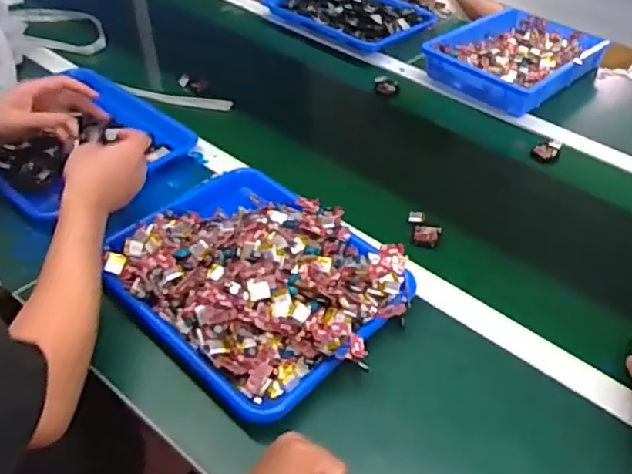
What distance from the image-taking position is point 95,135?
0.772 meters

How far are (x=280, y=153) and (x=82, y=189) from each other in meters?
0.612

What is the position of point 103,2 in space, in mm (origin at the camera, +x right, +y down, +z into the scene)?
(-539, -611, 1579)

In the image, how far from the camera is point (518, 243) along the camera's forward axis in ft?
4.439

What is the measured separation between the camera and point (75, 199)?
0.663 m

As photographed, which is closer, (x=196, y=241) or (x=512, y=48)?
(x=196, y=241)

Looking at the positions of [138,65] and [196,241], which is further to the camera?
[138,65]

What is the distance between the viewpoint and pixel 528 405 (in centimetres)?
60.0

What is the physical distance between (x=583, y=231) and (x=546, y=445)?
846 mm

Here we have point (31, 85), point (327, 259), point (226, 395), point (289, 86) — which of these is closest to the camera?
point (226, 395)

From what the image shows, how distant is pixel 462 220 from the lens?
1373mm

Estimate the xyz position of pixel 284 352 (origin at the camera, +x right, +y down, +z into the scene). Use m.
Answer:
(-0.029, 0.119, 0.622)

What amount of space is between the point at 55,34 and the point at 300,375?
920 mm

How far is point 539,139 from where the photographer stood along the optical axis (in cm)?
92.3

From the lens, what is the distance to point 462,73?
1004mm

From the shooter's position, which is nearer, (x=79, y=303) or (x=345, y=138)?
(x=79, y=303)

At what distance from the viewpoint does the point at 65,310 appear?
58.8 cm

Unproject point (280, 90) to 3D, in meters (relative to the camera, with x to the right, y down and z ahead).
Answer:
(-0.068, -0.300, 1.193)

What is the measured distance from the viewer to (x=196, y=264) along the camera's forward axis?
687 millimetres

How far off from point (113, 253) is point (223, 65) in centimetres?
55.4

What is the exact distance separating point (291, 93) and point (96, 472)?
74.3 cm

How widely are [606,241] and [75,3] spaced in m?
1.451

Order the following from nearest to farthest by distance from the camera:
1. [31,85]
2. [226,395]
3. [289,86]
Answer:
[226,395]
[31,85]
[289,86]
